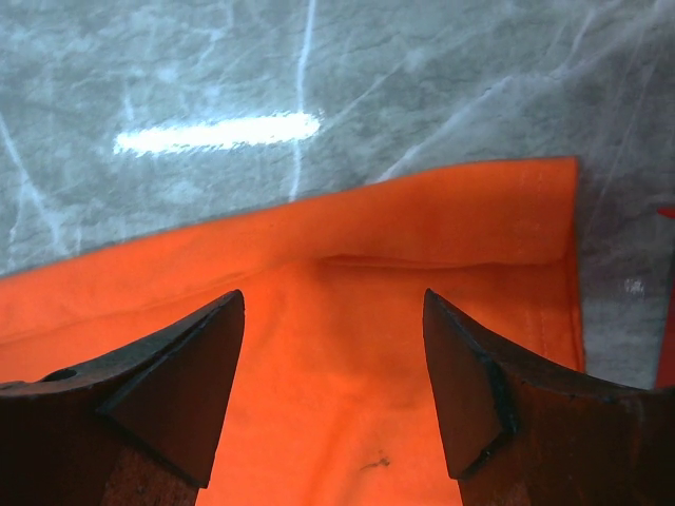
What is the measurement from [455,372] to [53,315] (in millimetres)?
208

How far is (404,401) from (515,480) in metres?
0.131

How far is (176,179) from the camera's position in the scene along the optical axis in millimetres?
181

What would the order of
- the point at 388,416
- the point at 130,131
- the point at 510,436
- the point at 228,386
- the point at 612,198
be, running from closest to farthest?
the point at 510,436, the point at 228,386, the point at 612,198, the point at 130,131, the point at 388,416

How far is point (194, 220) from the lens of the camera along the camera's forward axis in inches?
7.30

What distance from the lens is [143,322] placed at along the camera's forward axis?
0.205 m

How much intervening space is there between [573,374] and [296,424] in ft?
0.529

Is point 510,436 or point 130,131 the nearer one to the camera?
point 510,436

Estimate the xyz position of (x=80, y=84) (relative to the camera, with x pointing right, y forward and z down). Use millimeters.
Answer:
(-113, 175, -71)

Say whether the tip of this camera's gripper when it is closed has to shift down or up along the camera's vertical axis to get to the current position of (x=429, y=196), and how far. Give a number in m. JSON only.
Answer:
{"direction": "up", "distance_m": 0.040}

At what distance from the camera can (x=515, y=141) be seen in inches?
6.18

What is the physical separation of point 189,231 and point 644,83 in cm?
18.8

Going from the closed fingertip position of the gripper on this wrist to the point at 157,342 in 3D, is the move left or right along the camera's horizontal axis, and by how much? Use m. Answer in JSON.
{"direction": "left", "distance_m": 0.039}

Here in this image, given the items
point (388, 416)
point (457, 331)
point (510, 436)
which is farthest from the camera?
point (388, 416)

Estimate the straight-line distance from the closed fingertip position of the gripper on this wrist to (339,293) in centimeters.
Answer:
3.5

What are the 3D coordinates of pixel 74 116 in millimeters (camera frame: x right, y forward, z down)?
(-119, 180, -59)

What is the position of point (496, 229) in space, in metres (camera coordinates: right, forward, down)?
(0.060, 0.166, -0.009)

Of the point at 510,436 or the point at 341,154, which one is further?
the point at 341,154

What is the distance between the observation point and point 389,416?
0.200 m

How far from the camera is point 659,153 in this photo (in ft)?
0.495

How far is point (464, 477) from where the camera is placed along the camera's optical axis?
0.095 m

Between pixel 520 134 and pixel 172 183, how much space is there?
0.478 feet

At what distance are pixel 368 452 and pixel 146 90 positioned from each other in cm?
19.7

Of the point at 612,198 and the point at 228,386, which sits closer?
the point at 228,386

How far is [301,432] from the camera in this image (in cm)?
21.0

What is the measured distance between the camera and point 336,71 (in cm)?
15.9

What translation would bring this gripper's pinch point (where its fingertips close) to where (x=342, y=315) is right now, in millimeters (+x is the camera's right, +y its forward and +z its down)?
(4, 38, 11)
